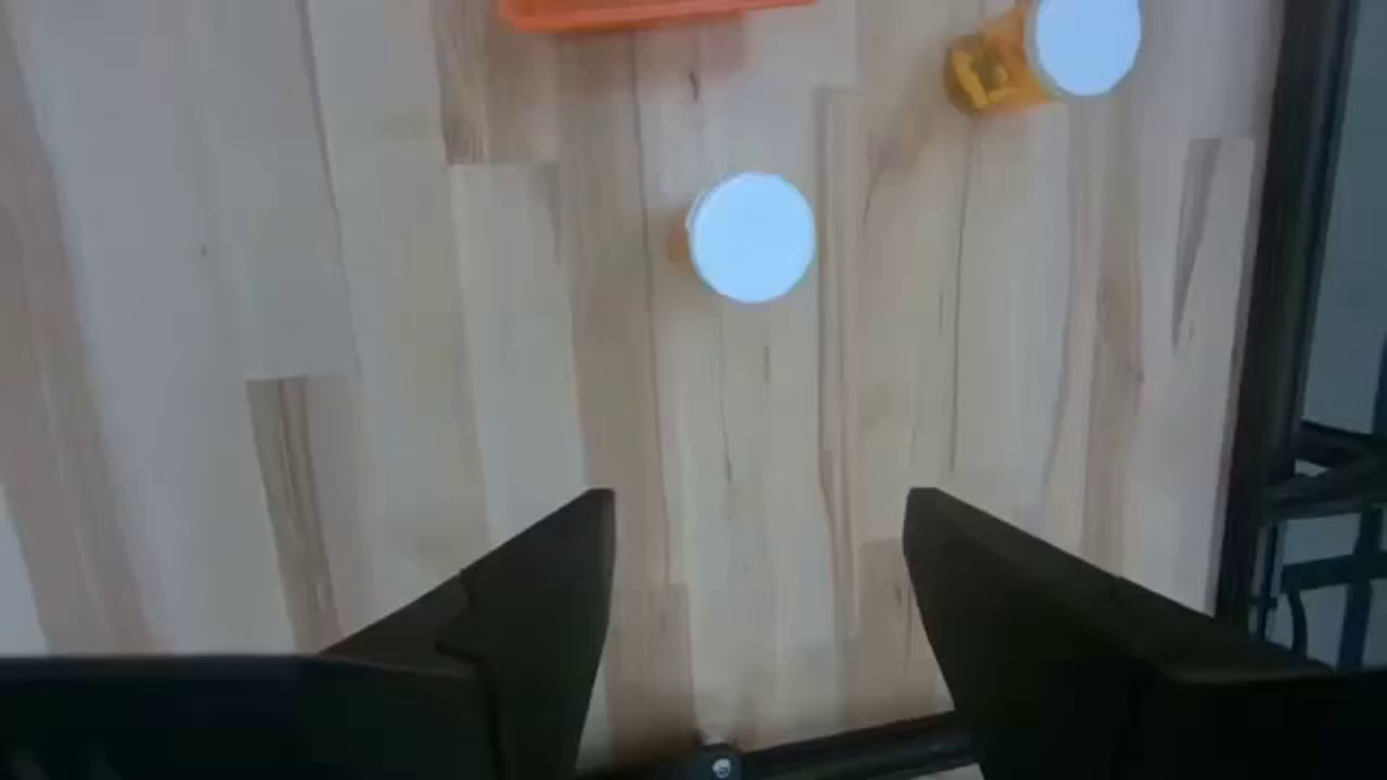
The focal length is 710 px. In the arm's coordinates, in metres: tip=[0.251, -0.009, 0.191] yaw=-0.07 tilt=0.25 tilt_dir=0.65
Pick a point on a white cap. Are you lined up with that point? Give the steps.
White cap: pixel (753, 241)
Going straight down, the gripper lands at: (628, 348)
Offset right in the image ≈ 0.036 m
Offset up in the image ≈ 0.045 m
Image right, in the arm's axes = (cos(yaw), sin(yaw)) = (cos(-0.07), sin(-0.07)) = (0.998, -0.070)
Image up, in the arm's axes = (-sin(yaw), cos(yaw)) = (0.070, 0.998)
Move = offset right × image right + offset up × image up = 0.036 × (0.998, -0.070) + 0.045 × (0.070, 0.998) = (0.039, 0.042) m
Target = tip + move = (0.251, -0.009) + (0.039, 0.042) = (0.290, 0.033) m
Distance to move = √(0.039² + 0.042²) = 0.057 m
Lined up (within 0.02 m)? 0.057 ≥ 0.02, so no
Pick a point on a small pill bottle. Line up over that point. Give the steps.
Small pill bottle: pixel (1052, 53)
Going straight down, the gripper lands at: (628, 348)
Offset right in the image ≈ 0.148 m
Offset up in the image ≈ 0.113 m
Image right, in the arm's axes = (cos(yaw), sin(yaw)) = (cos(-0.07), sin(-0.07)) = (0.998, -0.070)
Image up, in the arm's axes = (-sin(yaw), cos(yaw)) = (0.070, 0.998)
Move = offset right × image right + offset up × image up = 0.148 × (0.998, -0.070) + 0.113 × (0.070, 0.998) = (0.156, 0.102) m
Target = tip + move = (0.251, -0.009) + (0.156, 0.102) = (0.407, 0.093) m
Distance to move = √(0.156² + 0.102²) = 0.186 m
Lined up before moving (within 0.02 m)? 0.186 ≥ 0.02, so no
